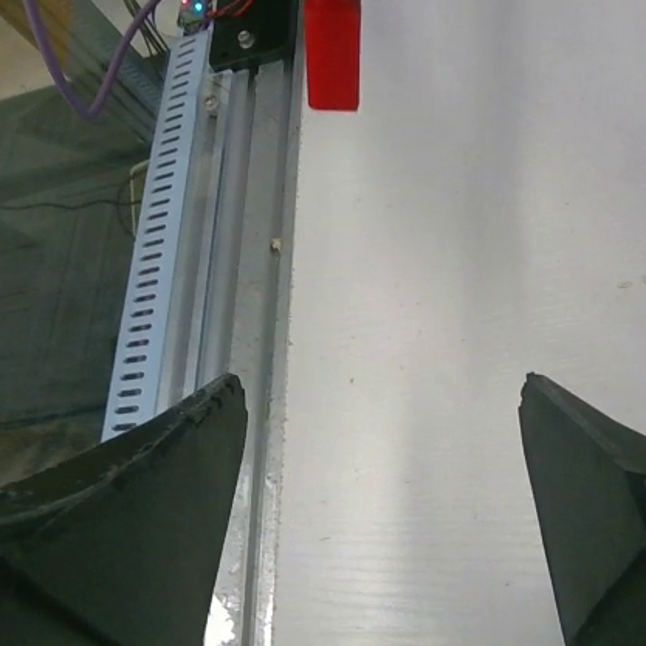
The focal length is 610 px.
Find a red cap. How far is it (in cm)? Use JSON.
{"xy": [330, 0], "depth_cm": 12.5}
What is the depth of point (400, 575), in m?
0.289
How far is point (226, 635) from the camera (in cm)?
30.7
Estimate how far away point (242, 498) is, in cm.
33.3
